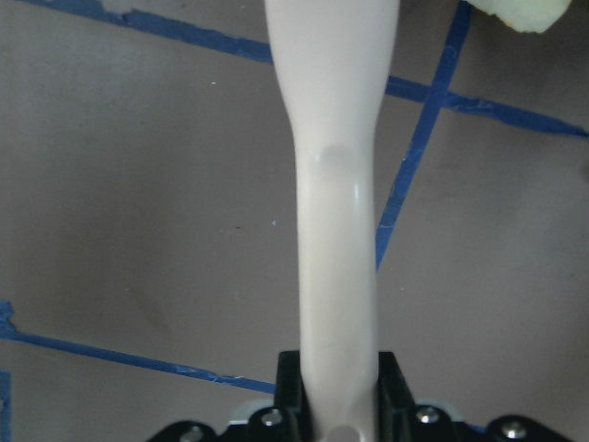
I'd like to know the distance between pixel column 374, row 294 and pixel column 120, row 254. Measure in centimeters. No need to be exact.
approximately 22 centimeters

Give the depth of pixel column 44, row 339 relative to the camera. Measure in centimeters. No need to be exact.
approximately 34 centimeters

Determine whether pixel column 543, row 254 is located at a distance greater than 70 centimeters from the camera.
no

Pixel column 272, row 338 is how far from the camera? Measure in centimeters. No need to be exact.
approximately 33 centimeters

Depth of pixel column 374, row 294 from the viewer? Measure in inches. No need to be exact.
approximately 6 inches

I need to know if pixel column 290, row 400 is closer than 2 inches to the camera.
no

